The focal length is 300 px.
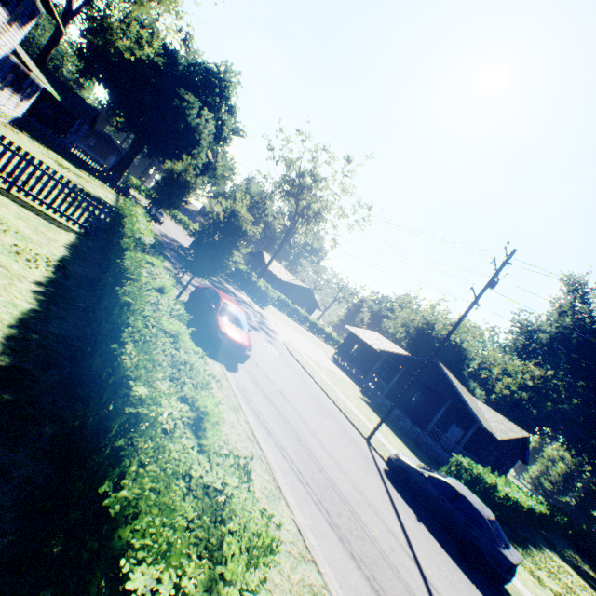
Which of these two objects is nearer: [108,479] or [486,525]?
[108,479]

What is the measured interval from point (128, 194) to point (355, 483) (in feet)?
119

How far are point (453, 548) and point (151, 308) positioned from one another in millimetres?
12609

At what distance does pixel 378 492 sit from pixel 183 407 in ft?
30.6

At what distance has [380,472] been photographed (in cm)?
1193

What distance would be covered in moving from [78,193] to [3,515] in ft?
41.8

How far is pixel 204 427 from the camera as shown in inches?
131

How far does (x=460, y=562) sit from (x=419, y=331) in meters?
55.2

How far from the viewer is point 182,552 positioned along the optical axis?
74.4 inches

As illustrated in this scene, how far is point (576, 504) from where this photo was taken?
2699 inches

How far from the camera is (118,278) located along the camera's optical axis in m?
7.08

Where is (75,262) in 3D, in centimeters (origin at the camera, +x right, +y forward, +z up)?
(-711, 954, 115)

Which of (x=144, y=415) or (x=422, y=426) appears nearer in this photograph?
(x=144, y=415)

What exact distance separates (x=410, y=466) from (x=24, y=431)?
1245cm

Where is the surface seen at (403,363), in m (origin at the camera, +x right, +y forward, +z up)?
(10.20, 28.77, -6.34)

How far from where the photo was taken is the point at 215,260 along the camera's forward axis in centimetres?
1297

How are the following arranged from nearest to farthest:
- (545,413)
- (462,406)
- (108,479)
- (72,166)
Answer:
(108,479) < (462,406) < (72,166) < (545,413)

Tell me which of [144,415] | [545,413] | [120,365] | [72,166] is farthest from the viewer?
[545,413]

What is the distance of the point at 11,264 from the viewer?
691 cm

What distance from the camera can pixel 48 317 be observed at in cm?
616

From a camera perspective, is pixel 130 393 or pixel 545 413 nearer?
pixel 130 393

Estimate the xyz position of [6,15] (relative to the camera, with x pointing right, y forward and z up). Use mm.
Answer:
(-15961, 16344, 15501)

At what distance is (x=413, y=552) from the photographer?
794 centimetres
